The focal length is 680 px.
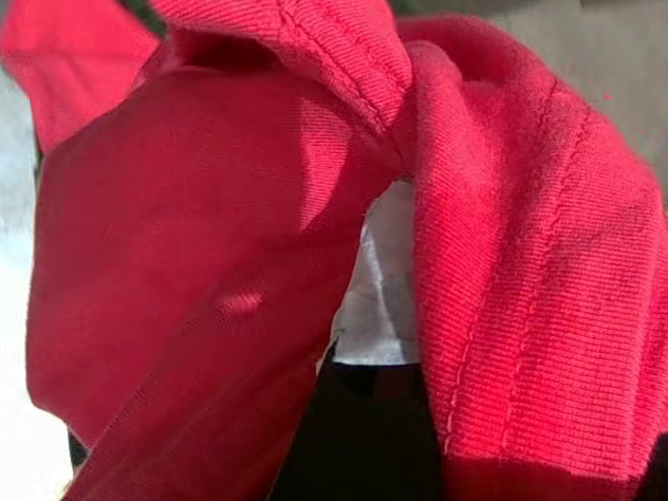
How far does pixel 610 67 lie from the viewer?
3.167ft

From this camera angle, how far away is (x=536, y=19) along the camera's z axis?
0.936m

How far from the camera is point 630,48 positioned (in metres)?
0.982

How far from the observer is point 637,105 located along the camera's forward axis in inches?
38.42

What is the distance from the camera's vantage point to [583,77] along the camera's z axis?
952 mm

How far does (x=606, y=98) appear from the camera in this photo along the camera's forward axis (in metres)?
0.960

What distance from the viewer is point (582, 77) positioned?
0.951m

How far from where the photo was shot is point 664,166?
3.221 feet
